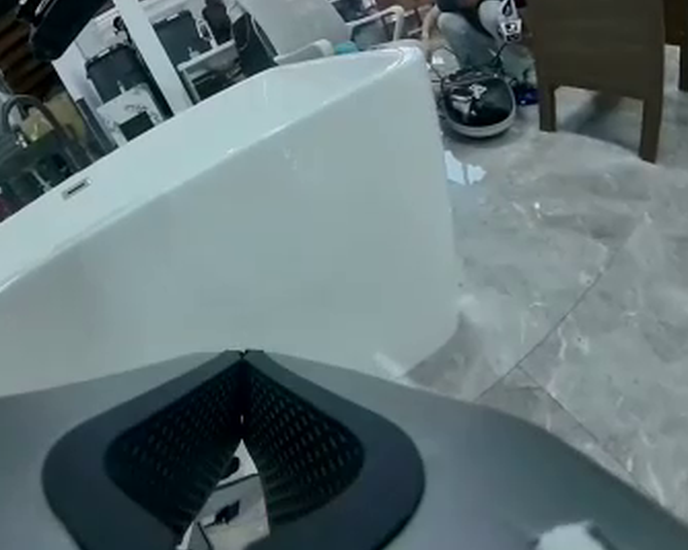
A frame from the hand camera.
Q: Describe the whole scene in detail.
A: A large white bathtub stands on a shiny grey marble-look floor, with the dark gripper jaws in the foreground. Behind it are a white chair, shelving and assorted dark items, while brown wooden furniture legs and a rounded black-and-white object are at the upper right. The view is tilted.
Q: Is pixel 345,48 or the bathtub at 209,223 the nearer one?
A: Of pixel 345,48 and the bathtub at 209,223, nearest the camera position is the bathtub at 209,223.
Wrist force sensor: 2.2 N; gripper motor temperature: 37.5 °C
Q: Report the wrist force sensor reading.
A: The wrist force sensor reads 2.2 N.
Q: Answer this for the image: pixel 38,174 closer to the camera than pixel 312,351?
A: No
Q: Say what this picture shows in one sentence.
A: The picture shows a tilted view past a gripper's dark jaws toward a white bathtub in a cluttered room with a grey marble-look floor.
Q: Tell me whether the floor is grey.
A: Yes, the floor is grey.
Q: depth of pixel 285,272
A: From the lens, pixel 285,272 is about 380 millimetres away.
